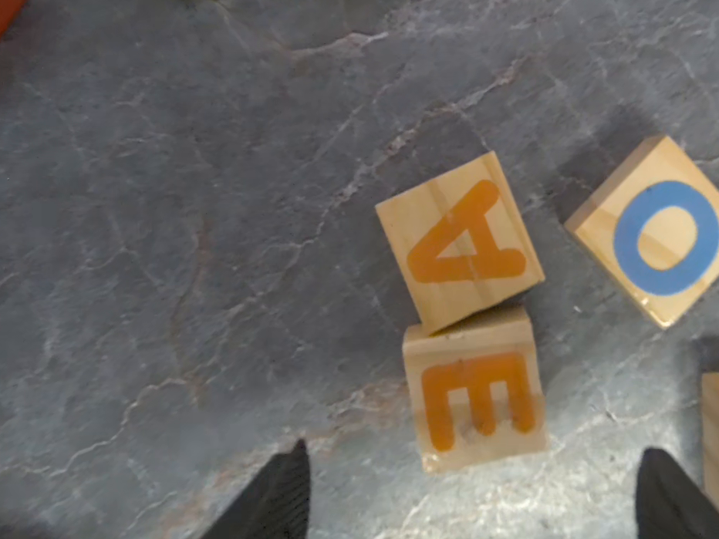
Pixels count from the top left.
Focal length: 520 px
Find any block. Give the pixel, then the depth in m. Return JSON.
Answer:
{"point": [460, 240], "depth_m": 0.114}
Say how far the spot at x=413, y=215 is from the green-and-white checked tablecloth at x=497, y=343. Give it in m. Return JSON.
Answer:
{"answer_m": null}
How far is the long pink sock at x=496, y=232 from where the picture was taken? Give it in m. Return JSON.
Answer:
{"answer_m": null}
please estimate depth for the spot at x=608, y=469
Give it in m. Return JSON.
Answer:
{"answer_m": 0.132}
